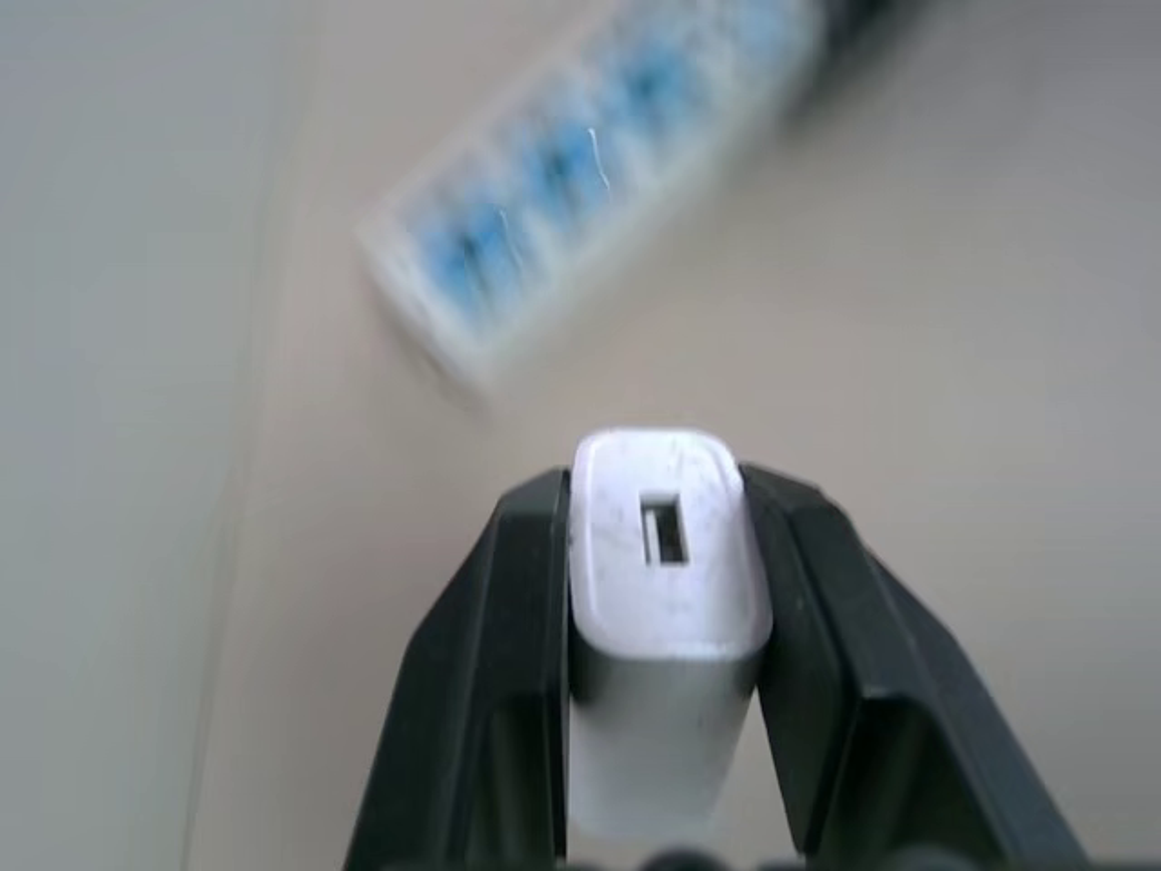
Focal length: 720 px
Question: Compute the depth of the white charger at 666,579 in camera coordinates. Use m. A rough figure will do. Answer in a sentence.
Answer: The depth of the white charger at 666,579 is 0.08m.

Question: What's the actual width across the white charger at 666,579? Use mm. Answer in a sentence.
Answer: The white charger at 666,579 is roughly 20mm across.

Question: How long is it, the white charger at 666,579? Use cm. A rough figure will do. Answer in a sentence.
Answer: The overall length of the white charger at 666,579 works out to 6cm.

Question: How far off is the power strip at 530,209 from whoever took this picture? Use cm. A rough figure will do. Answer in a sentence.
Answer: The power strip at 530,209 is at a depth of 24cm.

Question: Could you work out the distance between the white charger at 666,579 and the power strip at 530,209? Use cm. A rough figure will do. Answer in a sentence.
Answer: Measured in 3D, the distance from the white charger at 666,579 to the power strip at 530,209 is 19cm.

